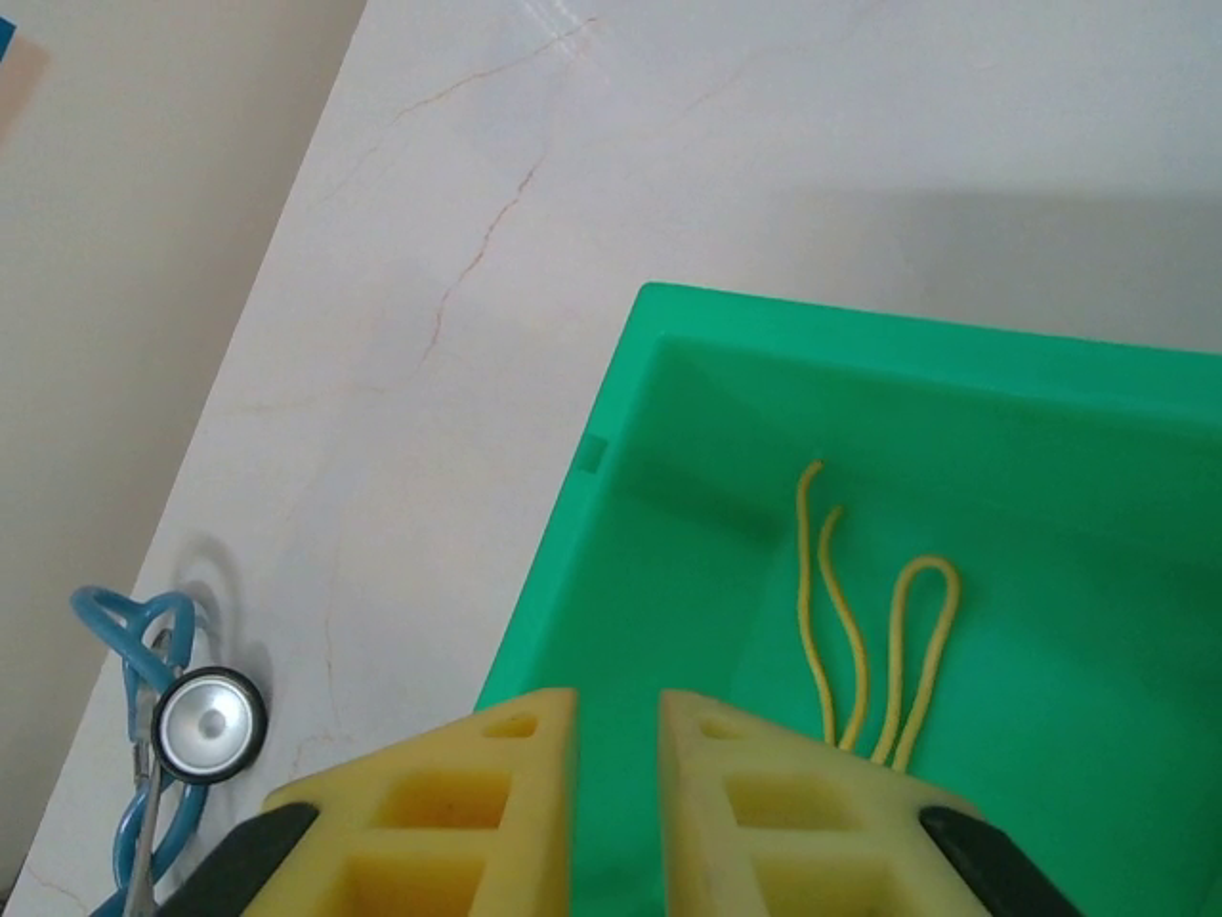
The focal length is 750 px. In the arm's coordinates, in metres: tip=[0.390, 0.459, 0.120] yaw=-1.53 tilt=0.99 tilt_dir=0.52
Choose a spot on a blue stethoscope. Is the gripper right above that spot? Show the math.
Blue stethoscope: pixel (163, 707)
Spot straight below the gripper: (862, 737)
Offset right in the picture: about -0.277 m
Offset up in the picture: about 0.011 m
Picture right, in the arm's axes = (cos(yaw), sin(yaw)) = (cos(-1.53), sin(-1.53)) = (0.041, -0.999)
Picture up, in the arm's axes = (-sin(yaw), cos(yaw)) = (0.999, 0.041)
Move = offset right * picture right + offset up * picture up = -0.277 * (0.041, -0.999) + 0.011 * (0.999, 0.041) = (0.000, 0.277) m
Target = tip + move = (0.390, 0.459) + (0.000, 0.277) = (0.390, 0.736) m
Length of the move = sqrt(0.000^2 + 0.277^2) = 0.277 m
Lined up (within 0.02 m)? 0.277 >= 0.02, so no
